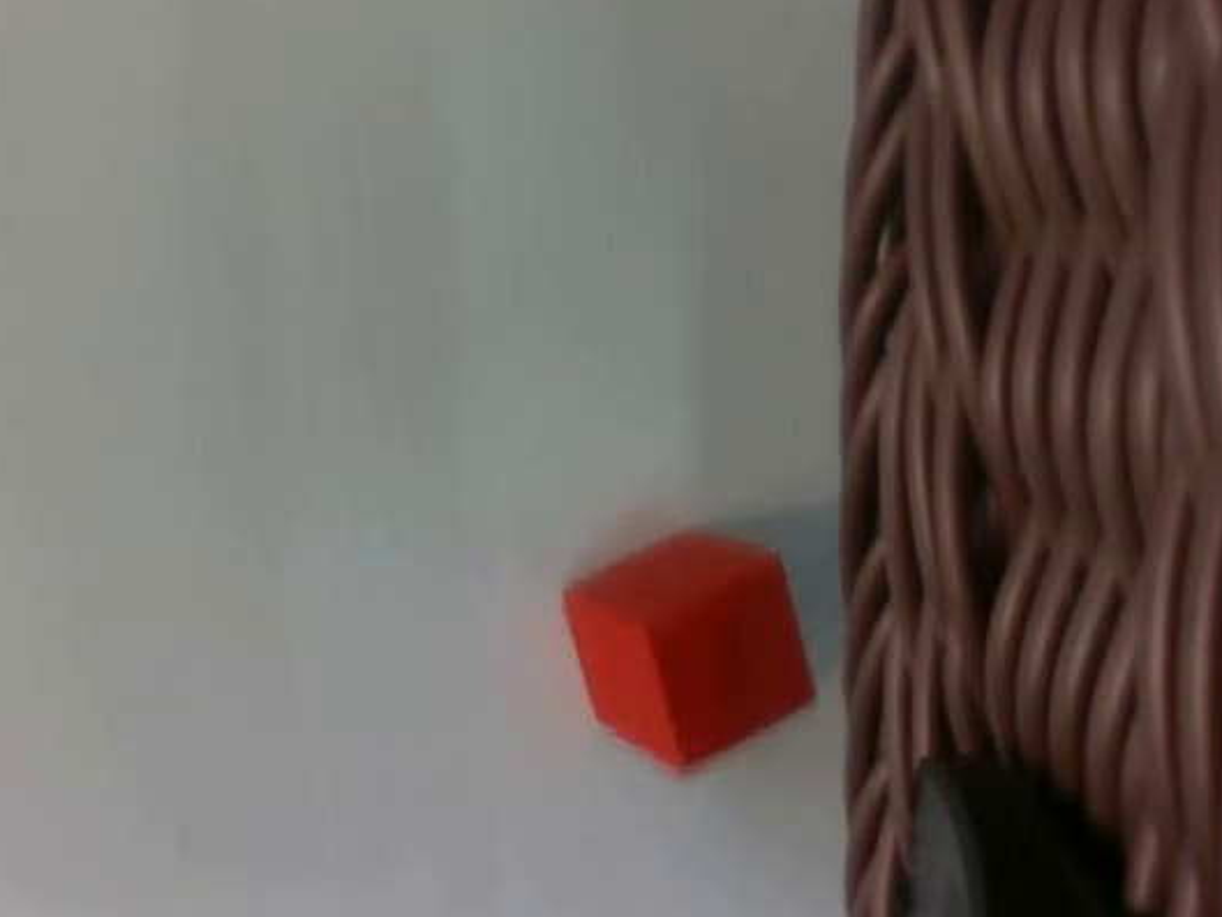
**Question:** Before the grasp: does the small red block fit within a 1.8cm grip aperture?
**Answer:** nope

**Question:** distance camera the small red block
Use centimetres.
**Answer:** roughly 23.5cm

